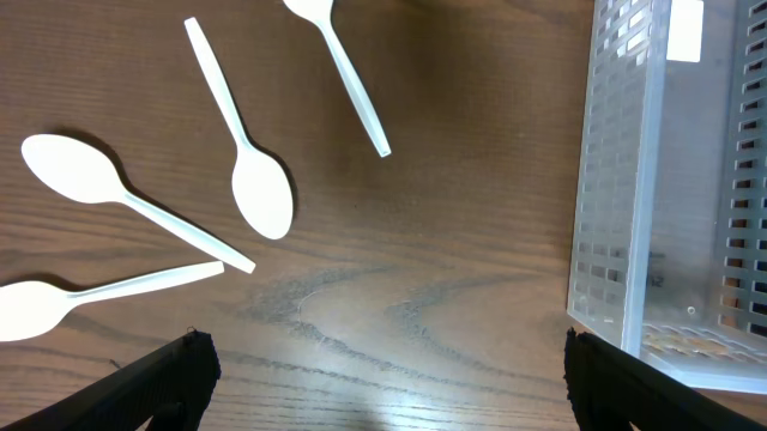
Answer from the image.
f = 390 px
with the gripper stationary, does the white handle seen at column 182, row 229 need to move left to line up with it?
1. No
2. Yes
1. No
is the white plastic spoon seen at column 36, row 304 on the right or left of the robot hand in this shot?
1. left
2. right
1. left
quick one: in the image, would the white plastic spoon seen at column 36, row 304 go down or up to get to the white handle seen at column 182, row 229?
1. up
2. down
1. up
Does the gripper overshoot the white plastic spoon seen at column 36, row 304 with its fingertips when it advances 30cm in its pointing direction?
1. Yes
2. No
1. Yes
